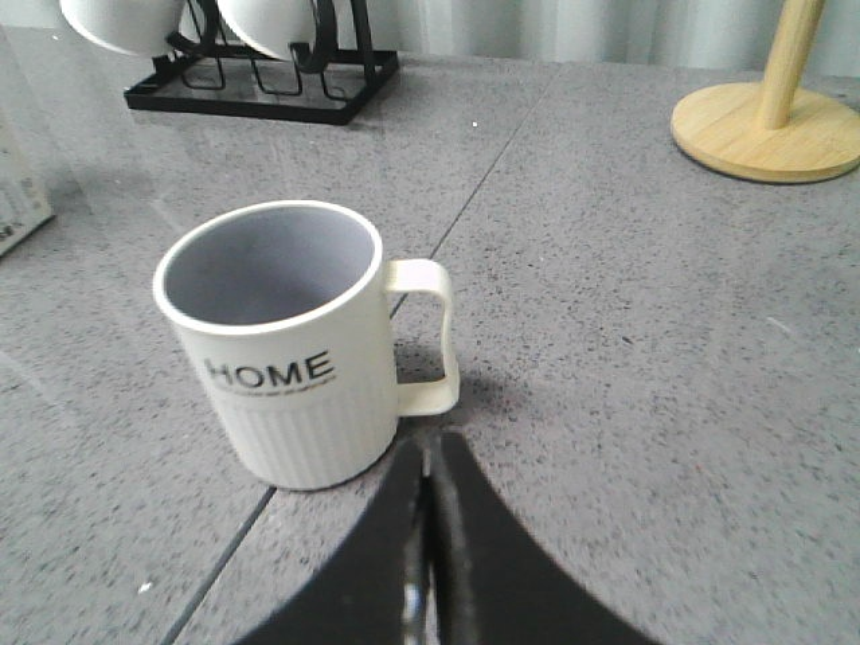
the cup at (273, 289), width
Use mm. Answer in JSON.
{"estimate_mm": 96}

